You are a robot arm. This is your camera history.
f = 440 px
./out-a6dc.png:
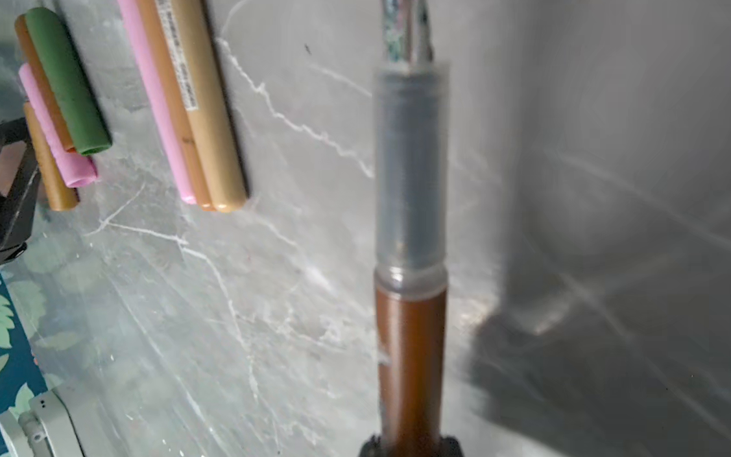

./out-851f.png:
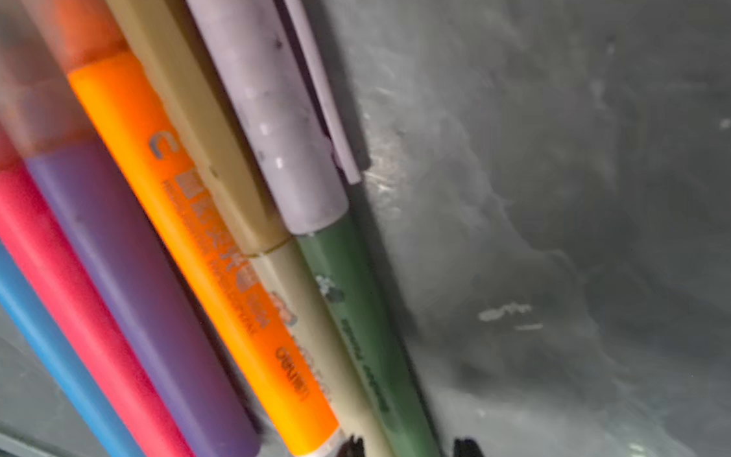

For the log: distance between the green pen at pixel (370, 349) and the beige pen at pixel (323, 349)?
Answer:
1.1cm
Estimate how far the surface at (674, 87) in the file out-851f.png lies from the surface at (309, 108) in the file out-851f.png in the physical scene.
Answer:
6.1cm
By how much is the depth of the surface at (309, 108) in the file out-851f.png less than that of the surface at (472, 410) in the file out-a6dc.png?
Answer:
2.7cm
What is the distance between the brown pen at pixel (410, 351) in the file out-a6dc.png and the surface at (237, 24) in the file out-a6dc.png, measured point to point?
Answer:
9.7cm
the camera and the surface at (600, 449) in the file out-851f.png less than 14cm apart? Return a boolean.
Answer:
true
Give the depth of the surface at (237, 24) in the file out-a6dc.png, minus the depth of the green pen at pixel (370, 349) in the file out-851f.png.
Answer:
2.5cm
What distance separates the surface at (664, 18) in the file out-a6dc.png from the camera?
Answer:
5.6cm
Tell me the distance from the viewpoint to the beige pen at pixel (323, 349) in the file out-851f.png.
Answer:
9.9cm
